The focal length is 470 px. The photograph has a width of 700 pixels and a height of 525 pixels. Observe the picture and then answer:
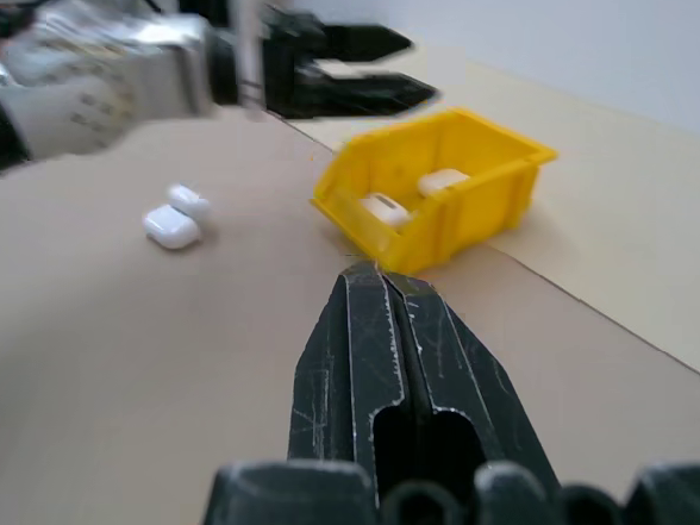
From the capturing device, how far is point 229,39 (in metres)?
0.295

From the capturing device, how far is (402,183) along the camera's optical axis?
17.36 inches

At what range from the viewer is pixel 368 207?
372mm

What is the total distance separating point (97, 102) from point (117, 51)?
0.032 metres

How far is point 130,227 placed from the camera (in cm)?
42.2

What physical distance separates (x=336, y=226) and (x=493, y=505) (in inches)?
14.96

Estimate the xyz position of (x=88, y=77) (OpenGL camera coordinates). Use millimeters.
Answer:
(-153, 108, -269)

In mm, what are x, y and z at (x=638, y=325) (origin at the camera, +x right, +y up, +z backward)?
(207, -45, -338)

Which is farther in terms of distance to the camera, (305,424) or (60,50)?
(60,50)

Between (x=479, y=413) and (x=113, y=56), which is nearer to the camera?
(x=479, y=413)

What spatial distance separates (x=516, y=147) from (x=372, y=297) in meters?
0.364

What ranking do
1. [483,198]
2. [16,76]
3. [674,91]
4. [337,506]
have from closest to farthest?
[337,506] < [16,76] < [483,198] < [674,91]

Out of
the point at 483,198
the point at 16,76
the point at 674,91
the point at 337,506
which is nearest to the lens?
the point at 337,506

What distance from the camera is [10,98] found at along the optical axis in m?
0.257

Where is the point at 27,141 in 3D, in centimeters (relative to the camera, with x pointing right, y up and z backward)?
(-19.0, 7.2, -27.1)

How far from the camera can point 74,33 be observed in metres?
0.263

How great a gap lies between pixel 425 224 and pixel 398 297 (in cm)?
26.1

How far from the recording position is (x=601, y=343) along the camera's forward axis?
1.066 feet

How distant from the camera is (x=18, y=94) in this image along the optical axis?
25.8 centimetres

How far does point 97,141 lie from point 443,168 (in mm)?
301

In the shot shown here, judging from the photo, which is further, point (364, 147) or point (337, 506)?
point (364, 147)

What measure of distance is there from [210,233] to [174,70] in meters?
0.158

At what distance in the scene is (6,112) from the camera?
25.9 cm
